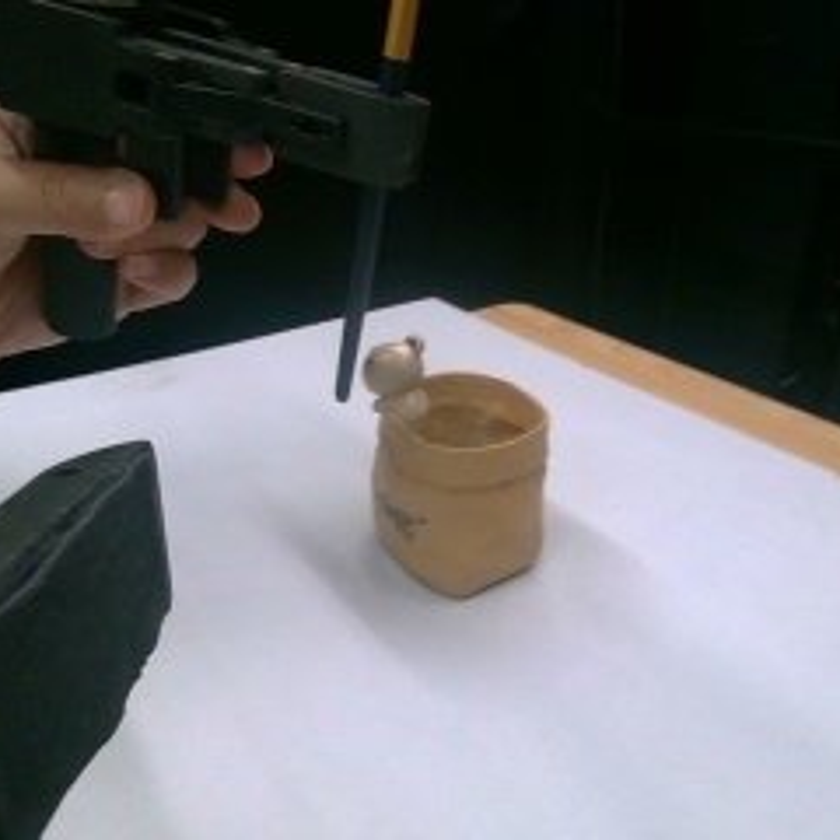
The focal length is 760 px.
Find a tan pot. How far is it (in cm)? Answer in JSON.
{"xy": [463, 460], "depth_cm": 30.4}
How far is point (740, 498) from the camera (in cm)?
41.3
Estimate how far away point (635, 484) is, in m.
0.425
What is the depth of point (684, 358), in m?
1.601
